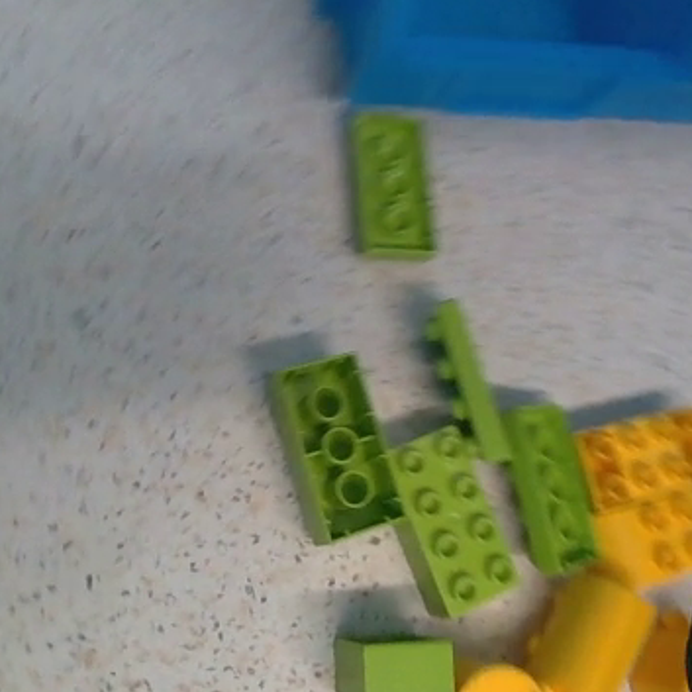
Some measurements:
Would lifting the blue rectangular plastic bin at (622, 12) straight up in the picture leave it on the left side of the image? no
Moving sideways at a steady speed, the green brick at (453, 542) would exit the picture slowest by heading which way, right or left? left
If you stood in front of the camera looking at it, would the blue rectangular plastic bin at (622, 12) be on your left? yes
